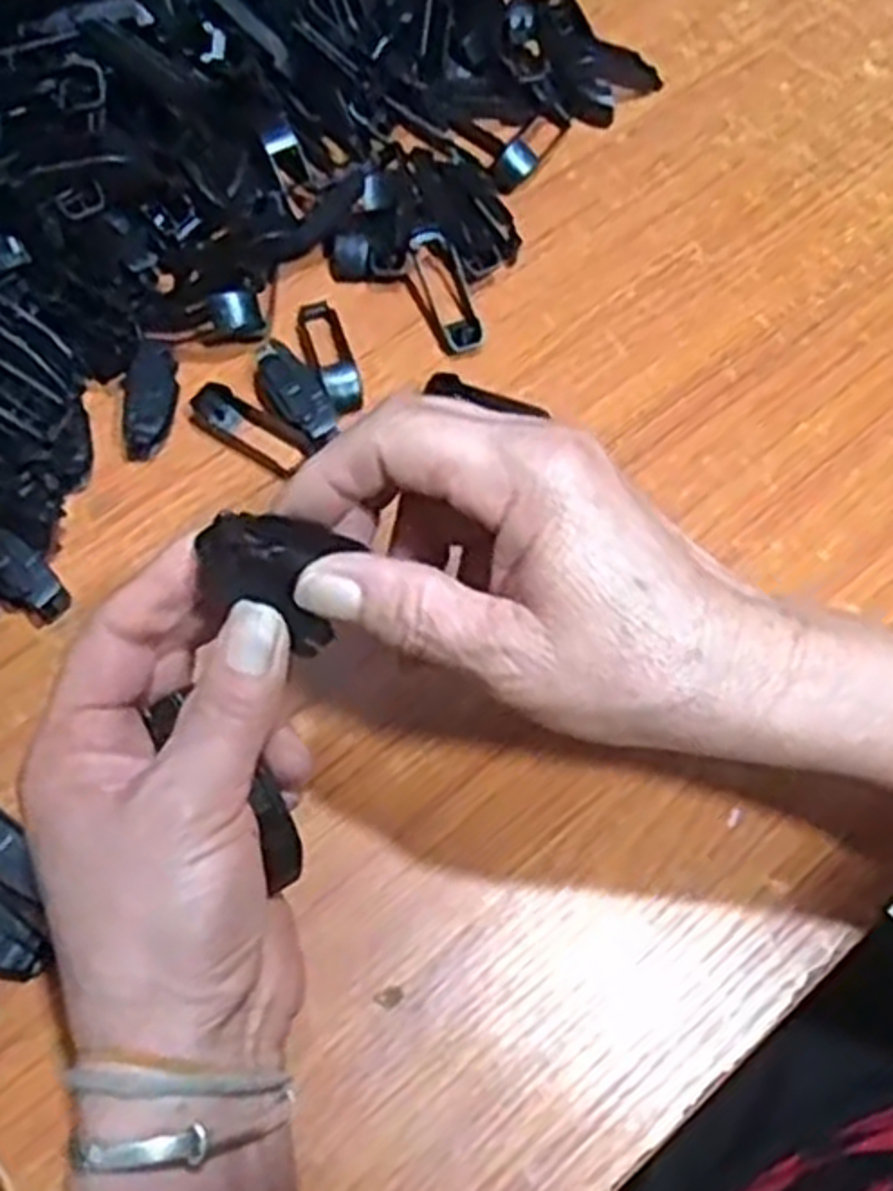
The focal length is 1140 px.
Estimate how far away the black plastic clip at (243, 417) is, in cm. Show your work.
Endpoints: (193, 394), (299, 463)
Actual span ≈ 5.0 cm
Span in pixels = √((299 - 193)² + (463 - 394)²) = 126 px
Depth = focal length · actual span / span in pixels = 1140 · 5.0 / 126 = 45.2 cm
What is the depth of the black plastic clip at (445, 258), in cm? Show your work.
Endpoints: (423, 228), (468, 355)
Actual span ≈ 5.7 cm
Span in pixels = √((468 - 423)² + (355 - 228)²) = 135 px
Depth = focal length · actual span / span in pixels = 1140 · 5.7 / 135 = 48.1 cm
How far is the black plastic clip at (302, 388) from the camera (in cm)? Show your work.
Endpoints: (256, 360), (338, 432)
Actual span ≈ 4.3 cm
Span in pixels = √((338 - 256)² + (432 - 360)²) = 109 px
Depth = focal length · actual span / span in pixels = 1140 · 4.3 / 109 = 45.0 cm
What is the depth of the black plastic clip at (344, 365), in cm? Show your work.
Endpoints: (308, 304), (351, 413)
Actual span ≈ 4.8 cm
Span in pixels = √((351 - 308)² + (413 - 304)²) = 117 px
Depth = focal length · actual span / span in pixels = 1140 · 4.8 / 117 = 46.8 cm
